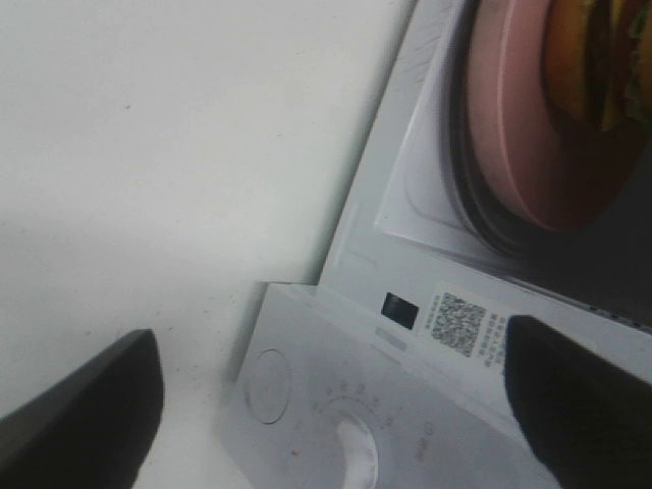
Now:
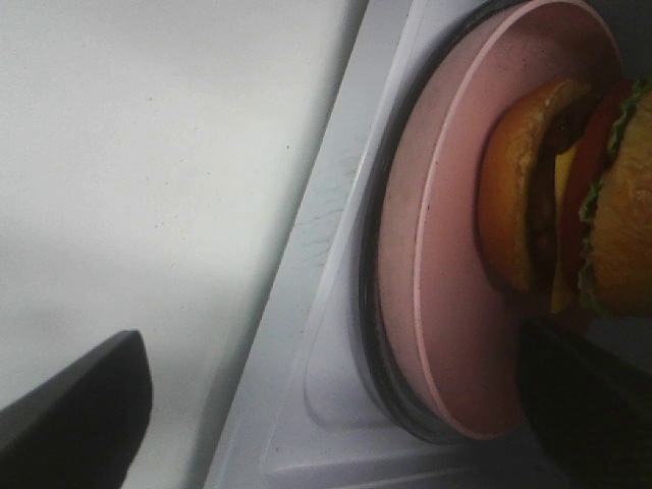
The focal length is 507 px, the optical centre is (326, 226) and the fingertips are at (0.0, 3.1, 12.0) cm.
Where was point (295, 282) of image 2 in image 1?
[399, 99]
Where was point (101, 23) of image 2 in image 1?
out of view
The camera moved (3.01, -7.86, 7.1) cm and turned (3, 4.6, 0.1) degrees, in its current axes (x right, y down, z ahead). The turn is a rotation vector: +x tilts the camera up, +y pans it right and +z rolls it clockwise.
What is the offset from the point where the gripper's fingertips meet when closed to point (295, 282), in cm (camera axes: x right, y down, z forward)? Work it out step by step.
In image 1: (399, 99)
Lens distortion: small
With the camera's turn undone = (399, 99) rotated by (-3, -4.6, -0.1) degrees = (357, 128)
Parallax in y = 128 - 282 = -154 px
Pixels from centre = 128 - 226 = -98 px
Depth = (focal length * move down - pixels from centre * move ahead) / parallax = (507 * (-7.86) - (-98) * 7.1) / (-154) = (-3985.02 - (-695.8)) / (-154) = -3289.22 / (-154) = 21.4 cm
Right of the camera = (x - centre x) * depth / focal length = (295 - 326) * 21.4 / 507 = -1.3 cm
Down from the camera = (y - centre y) * depth / focal length = (282 - 226) * 21.4 / 507 = 2.4 cm
Offset = (right, down, depth) - fingertips = (-1.3, 2.4, 21.4) - (0.0, 3.1, 12.0) = (-1.3, -0.7, 9.4) cm
Between the fingers? no
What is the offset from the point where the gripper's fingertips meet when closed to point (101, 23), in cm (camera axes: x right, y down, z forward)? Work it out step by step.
In image 1: out of view, so can't triangulate
Estimated depth: about 17.6 cm
Right of the camera: about -7.7 cm
Down from the camera: about -6.9 cm
Offset = (right, down, depth) - fingertips = (-7.7, -6.9, 17.6) - (0.0, 3.1, 12.0) = (-7.7, -10.0, 5.6) cm
Between the fingers? no
